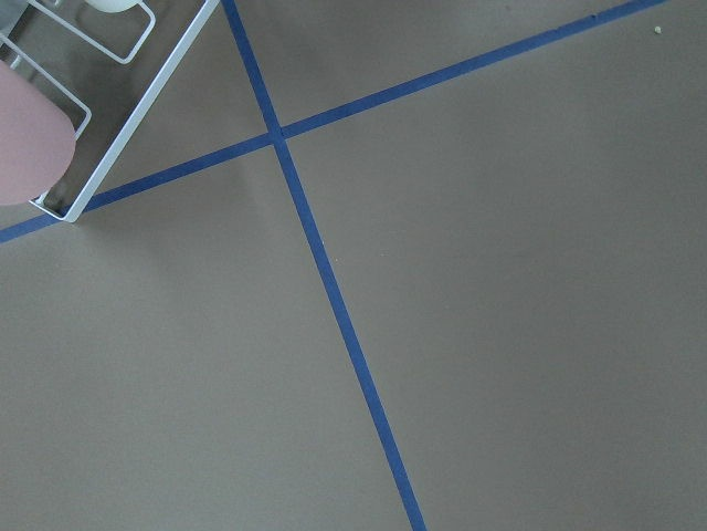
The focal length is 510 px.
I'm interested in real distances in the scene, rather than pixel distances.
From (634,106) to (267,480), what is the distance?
15.67 inches

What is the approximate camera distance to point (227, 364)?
38.7 cm

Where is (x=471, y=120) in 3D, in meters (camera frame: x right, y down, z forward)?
(0.090, -0.114, 0.396)

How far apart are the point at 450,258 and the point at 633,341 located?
0.151 m

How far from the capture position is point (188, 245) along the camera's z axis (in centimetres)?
39.2

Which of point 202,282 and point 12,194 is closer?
point 12,194

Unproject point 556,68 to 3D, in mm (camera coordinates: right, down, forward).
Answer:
(156, -155, 397)

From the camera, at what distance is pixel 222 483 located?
15.04 inches

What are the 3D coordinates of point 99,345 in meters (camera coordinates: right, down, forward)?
(-0.192, 0.058, 0.388)

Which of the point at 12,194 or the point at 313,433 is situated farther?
the point at 313,433

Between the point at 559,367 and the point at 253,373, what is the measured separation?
229mm

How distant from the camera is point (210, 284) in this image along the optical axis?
1.280 feet

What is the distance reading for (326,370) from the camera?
38.6 cm

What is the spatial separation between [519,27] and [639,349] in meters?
0.263

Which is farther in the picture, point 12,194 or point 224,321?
point 224,321

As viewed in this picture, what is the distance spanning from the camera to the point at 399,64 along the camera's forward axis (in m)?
0.398

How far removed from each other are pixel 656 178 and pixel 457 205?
0.504 ft

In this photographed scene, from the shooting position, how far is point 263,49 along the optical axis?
399 millimetres

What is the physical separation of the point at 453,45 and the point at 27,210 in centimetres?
35.3

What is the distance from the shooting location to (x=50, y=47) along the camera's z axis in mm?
399

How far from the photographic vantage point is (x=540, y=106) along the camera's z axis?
0.396 metres
